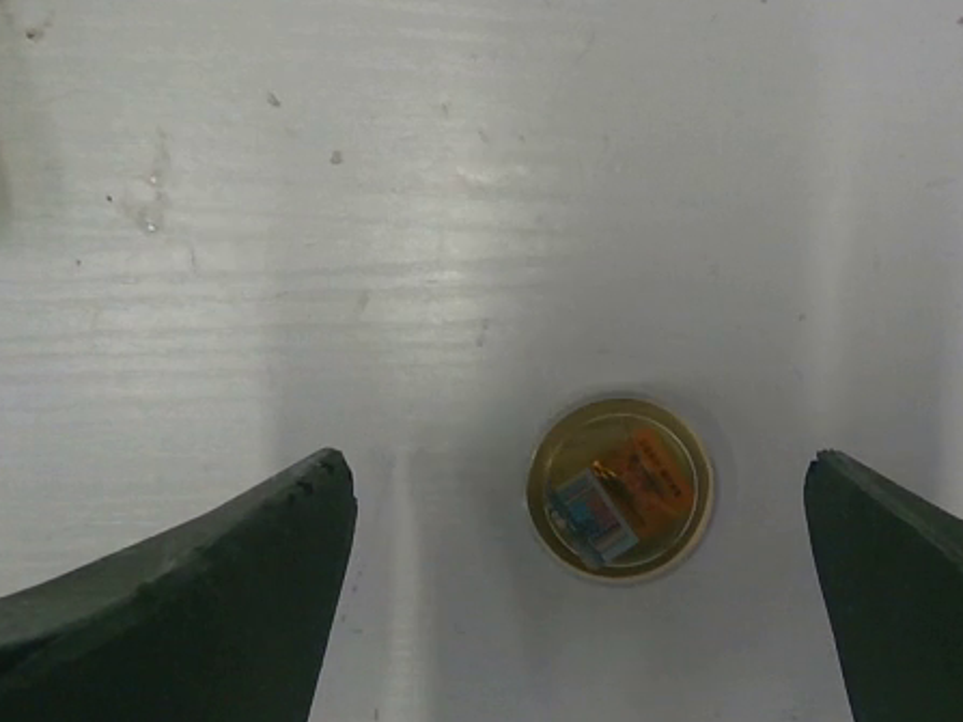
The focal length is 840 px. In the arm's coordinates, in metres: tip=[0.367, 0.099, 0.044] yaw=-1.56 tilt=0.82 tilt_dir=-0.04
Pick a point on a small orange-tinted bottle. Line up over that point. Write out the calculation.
Small orange-tinted bottle: pixel (623, 488)
Spot straight below the gripper: (578, 457)
Gap right in the picture ~ 0.009 m
Gap up in the picture ~ -0.006 m
Picture right, in the arm's axes = (cos(yaw), sin(yaw)) = (cos(-1.56), sin(-1.56)) = (0.011, -1.000)
Picture up, in the arm's axes = (-sin(yaw), cos(yaw)) = (1.000, 0.011)
Move = gap right * picture right + gap up * picture up = 0.009 * (0.011, -1.000) + (-0.006) * (1.000, 0.011) = (-0.006, -0.009) m
Target = tip + move = (0.367, 0.099) + (-0.006, -0.009) = (0.361, 0.090) m
Distance to move = sqrt((-0.006)**2 + (-0.009)**2) = 0.011 m
Lined up before the move (within 0.02 m)? 0.011 < 0.02, so yes
